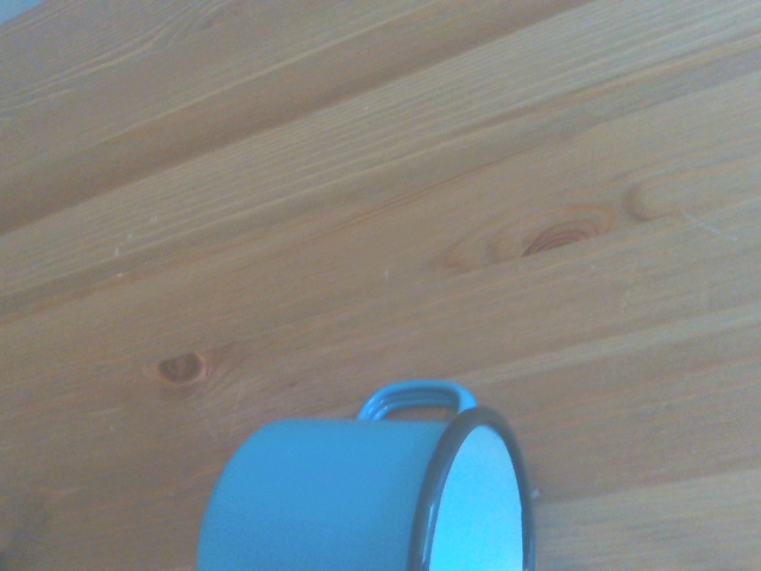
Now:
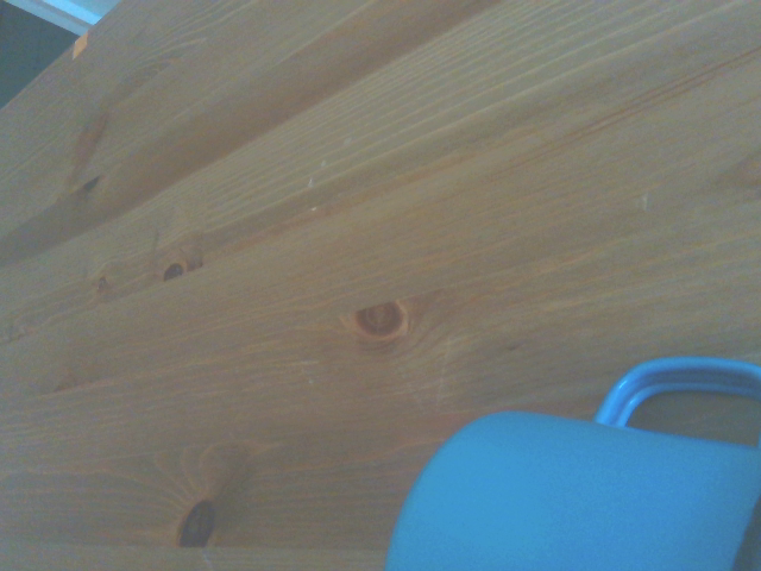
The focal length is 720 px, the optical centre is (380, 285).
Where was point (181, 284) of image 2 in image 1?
out of view
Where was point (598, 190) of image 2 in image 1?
[355, 266]
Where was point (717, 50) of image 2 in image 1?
[432, 174]
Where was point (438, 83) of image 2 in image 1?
[234, 179]
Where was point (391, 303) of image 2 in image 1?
[192, 355]
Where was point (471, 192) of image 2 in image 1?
[261, 265]
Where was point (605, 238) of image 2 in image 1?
[360, 300]
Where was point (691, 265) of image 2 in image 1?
[416, 319]
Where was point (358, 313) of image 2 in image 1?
[160, 364]
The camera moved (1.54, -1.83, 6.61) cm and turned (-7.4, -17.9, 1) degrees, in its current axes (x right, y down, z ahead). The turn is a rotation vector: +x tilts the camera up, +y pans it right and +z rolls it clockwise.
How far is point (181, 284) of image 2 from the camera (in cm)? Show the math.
In image 1: out of view, so can't triangulate
Depth ≈ 36.5 cm
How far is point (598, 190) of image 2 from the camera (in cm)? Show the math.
In image 1: (355, 266)
Lens distortion: small
Corrected for the turn = (355, 266) rotated by (7.4, 17.9, -1) degrees = (585, 167)
Disparity in y = 167 − 190 = -23 px
Pixels from centre = 167 − 285 = -118 px
Depth = (focal length × move down − pixels from centre × move ahead) ÷ disparity = (720 × (-1.83) − (-118) × 6.61) ÷ (-23) = (-1317.6 − (-779.98)) ÷ (-23) = -537.62 ÷ (-23) = 23.4 cm
